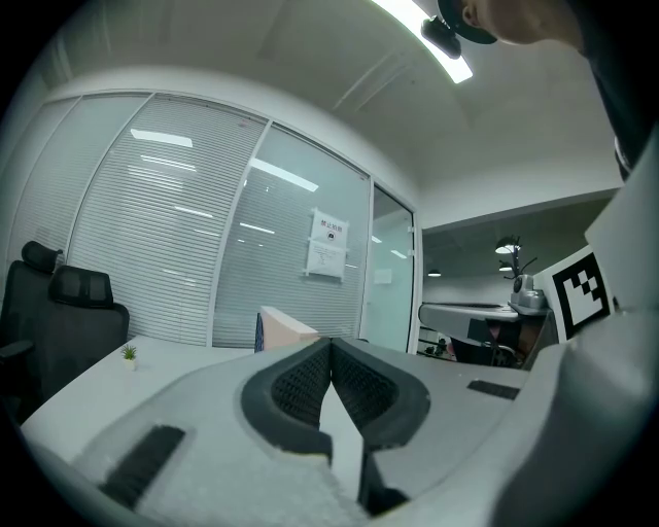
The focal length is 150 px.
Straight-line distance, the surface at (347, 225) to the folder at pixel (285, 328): 43.6 inches.
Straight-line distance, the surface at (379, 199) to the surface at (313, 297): 52.9 inches.
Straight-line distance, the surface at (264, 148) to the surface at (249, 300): 41.4 inches.
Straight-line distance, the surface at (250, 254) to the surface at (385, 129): 98.8 inches.
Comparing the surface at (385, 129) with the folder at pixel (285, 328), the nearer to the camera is the folder at pixel (285, 328).
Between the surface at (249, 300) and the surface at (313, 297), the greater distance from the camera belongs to the surface at (313, 297).
